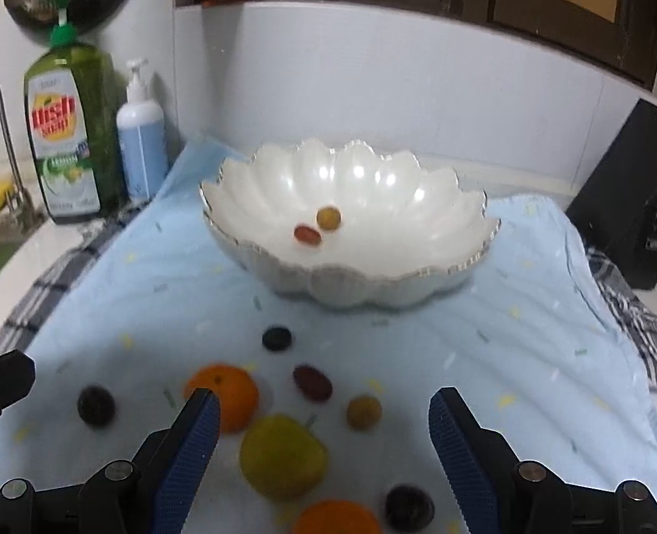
**Please identify which of the spot at <34, 63> and the spot at <446, 444> is nearest the camera. Answer in a sentence.**
Of the spot at <446, 444> and the spot at <34, 63>, the one nearer the lens is the spot at <446, 444>.

**Please report the distance between the lens and the spot at <567, 221>. Answer in cm. Answer in a sentence.**
The distance from the camera to the spot at <567, 221> is 45.2 centimetres.

**Report the depth value at the spot at <293, 111>. Answer in cm. Answer in a sentence.**
The camera depth at the spot at <293, 111> is 46.6 centimetres.

**Need depth of the spot at <320, 97> from the camera. Answer in cm. Answer in a sentence.**
The estimated depth of the spot at <320, 97> from the camera is 45.5 centimetres.

**depth of the spot at <623, 304>
Answer in cm. Answer in a sentence.**
The camera depth at the spot at <623, 304> is 36.0 centimetres.

**Length of the straight line joining the spot at <293, 111> and the spot at <320, 97>? Answer in cm. Answer in a sentence.**
The Euclidean distance from the spot at <293, 111> to the spot at <320, 97> measures 3.8 centimetres.

**How far would I have to move to get from the spot at <446, 444> to the spot at <567, 221> in a straight line? Answer in cm. Answer in a sentence.**
The segment joining the spot at <446, 444> and the spot at <567, 221> has a length of 47.3 centimetres.

